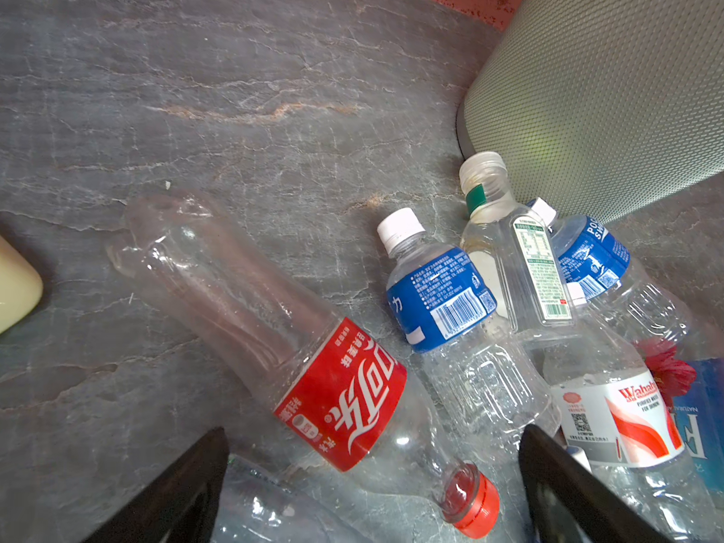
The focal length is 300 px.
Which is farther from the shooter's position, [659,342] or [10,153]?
[659,342]

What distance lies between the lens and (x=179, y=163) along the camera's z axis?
0.229m

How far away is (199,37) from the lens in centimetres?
27.8

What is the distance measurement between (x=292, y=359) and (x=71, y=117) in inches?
8.98

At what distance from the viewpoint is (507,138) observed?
0.277m

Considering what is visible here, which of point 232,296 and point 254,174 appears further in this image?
point 254,174

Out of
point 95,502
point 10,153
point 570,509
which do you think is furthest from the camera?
point 10,153

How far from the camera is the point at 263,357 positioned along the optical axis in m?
0.148

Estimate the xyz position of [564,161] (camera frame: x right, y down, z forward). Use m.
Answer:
(0.170, -0.087, 0.250)

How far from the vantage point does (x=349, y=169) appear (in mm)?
275

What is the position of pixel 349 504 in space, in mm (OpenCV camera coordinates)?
(-7, 130, 183)

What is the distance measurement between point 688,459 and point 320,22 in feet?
1.583

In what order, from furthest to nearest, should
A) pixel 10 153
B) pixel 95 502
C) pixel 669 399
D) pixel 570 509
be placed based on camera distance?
pixel 669 399 → pixel 10 153 → pixel 95 502 → pixel 570 509

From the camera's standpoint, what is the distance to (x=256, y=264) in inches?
6.77

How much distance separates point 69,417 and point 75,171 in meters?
0.143

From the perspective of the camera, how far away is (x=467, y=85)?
1.257 feet

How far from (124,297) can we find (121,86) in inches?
6.30

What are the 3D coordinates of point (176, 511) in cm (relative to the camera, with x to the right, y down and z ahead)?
(-4.3, 5.2, 7.3)

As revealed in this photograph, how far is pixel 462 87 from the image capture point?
378 mm

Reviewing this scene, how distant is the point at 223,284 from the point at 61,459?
0.110m

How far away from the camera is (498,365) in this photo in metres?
0.177

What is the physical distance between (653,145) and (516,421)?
208 mm
